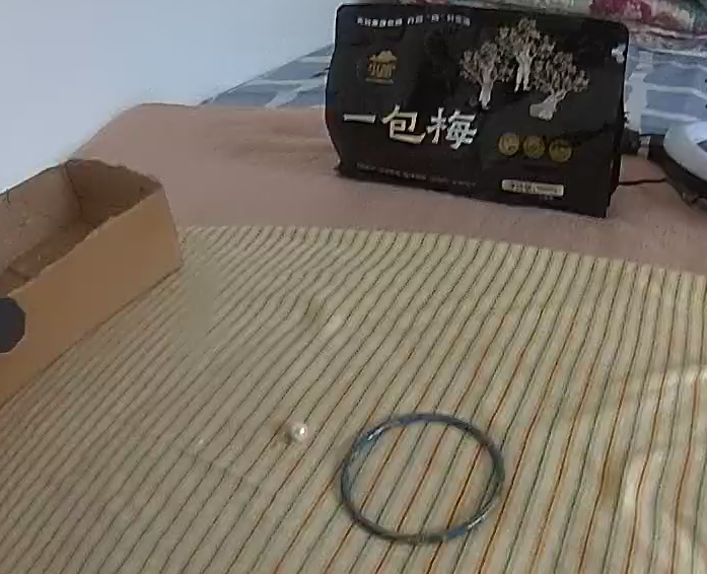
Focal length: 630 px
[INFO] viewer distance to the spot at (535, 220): 44.3 centimeters
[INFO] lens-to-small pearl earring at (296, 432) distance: 28.4 centimeters
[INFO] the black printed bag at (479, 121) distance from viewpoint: 45.8 centimeters
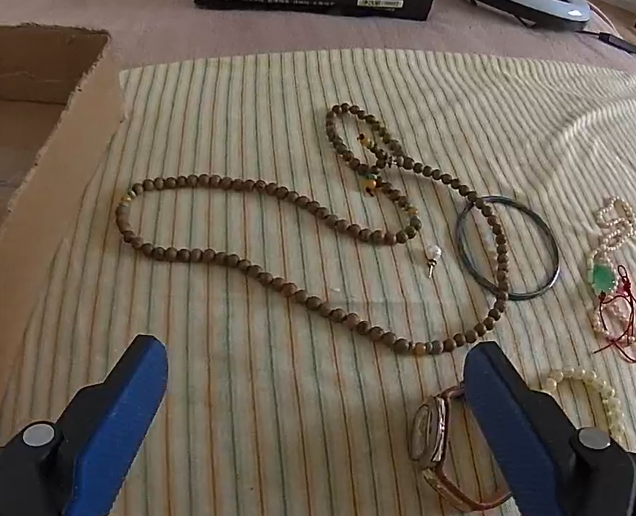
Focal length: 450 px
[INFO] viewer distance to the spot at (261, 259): 22.3 centimeters
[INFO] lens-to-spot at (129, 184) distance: 23.8 centimeters
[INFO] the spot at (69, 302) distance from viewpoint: 19.6 centimeters
